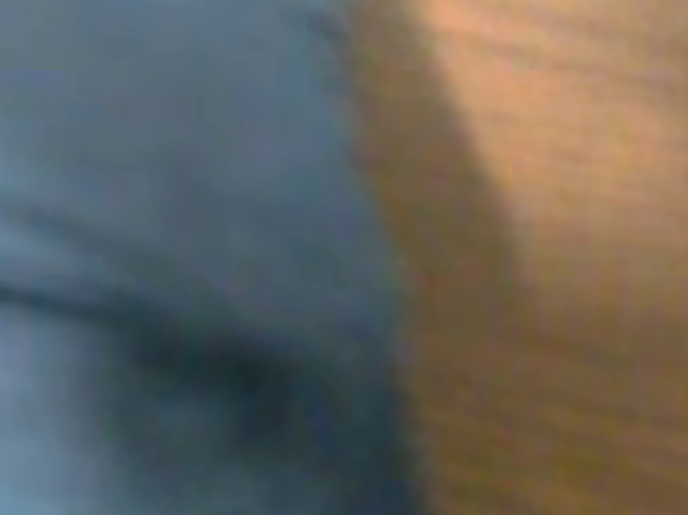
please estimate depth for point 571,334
0.235 meters
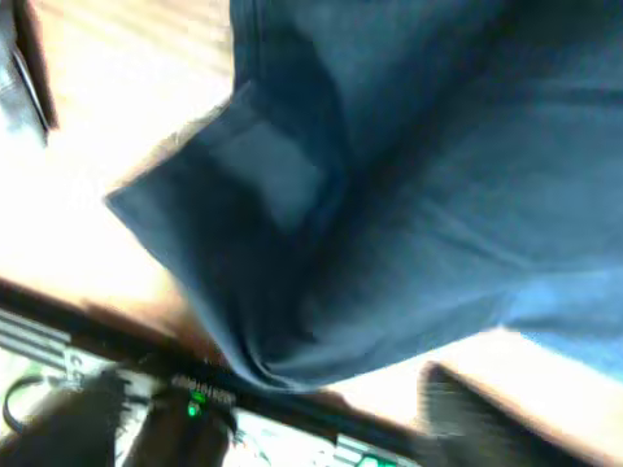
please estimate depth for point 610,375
0.230 meters
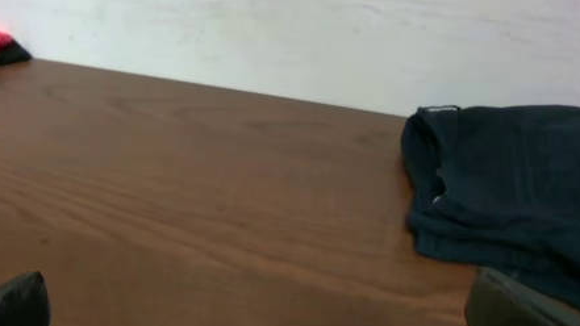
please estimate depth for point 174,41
0.613 meters
